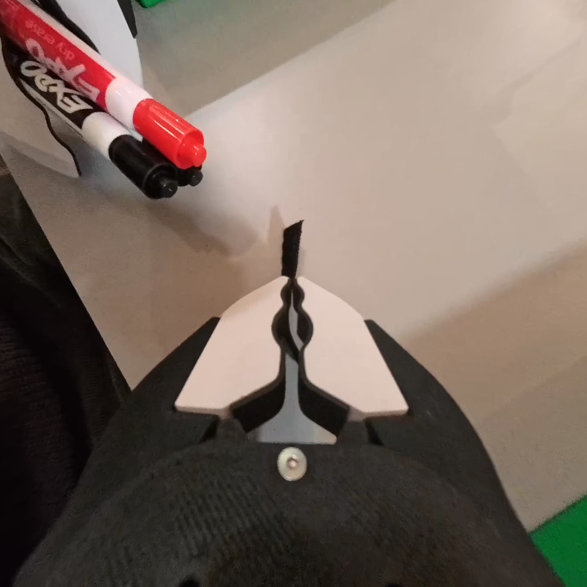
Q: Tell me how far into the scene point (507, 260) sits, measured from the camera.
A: 176 millimeters
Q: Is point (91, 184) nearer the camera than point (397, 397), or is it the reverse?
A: Point (397, 397)
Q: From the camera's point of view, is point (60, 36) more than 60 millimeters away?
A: Yes
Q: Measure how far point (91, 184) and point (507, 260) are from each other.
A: 296 millimeters
